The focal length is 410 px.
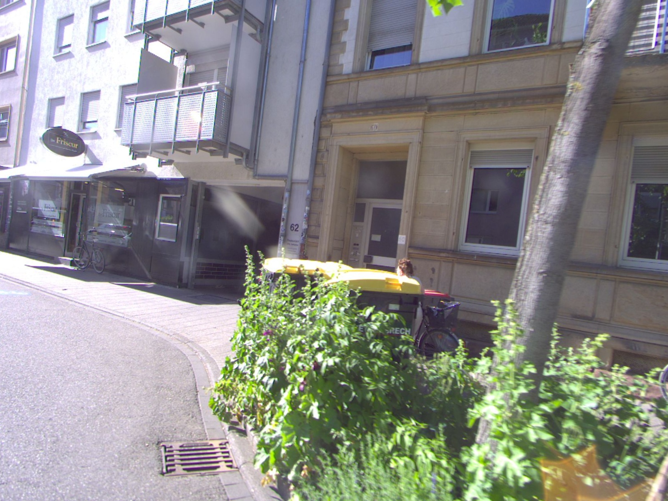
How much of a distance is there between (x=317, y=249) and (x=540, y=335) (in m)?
6.49

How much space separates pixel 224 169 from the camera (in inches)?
397

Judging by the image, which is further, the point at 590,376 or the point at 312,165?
the point at 312,165

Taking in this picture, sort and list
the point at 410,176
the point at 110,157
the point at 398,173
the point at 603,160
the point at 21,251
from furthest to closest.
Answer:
the point at 21,251 > the point at 110,157 > the point at 398,173 > the point at 410,176 > the point at 603,160

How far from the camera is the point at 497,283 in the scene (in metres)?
6.65

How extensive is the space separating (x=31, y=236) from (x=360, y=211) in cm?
1312

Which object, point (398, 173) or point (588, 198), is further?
point (398, 173)

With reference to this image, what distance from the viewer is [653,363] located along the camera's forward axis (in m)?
5.62

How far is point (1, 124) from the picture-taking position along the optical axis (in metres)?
18.1

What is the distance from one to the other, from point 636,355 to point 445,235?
3.16m

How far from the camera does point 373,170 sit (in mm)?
8787

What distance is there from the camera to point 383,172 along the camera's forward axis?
8.68 metres

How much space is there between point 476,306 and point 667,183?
10.1 ft

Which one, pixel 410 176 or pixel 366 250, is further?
pixel 366 250

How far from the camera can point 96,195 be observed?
13.3 metres

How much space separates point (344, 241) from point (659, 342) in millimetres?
5462

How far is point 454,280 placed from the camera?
277 inches

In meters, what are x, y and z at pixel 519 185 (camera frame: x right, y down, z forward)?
(5.08, -1.69, 11.37)

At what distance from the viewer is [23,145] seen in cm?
1585

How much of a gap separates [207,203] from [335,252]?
5.78 metres

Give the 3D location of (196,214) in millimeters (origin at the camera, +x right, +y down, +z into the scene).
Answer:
(-3631, -907, 10887)

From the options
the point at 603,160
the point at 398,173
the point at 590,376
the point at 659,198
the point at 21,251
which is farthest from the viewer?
the point at 21,251

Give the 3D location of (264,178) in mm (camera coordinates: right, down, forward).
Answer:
(-1549, -1552, 9259)
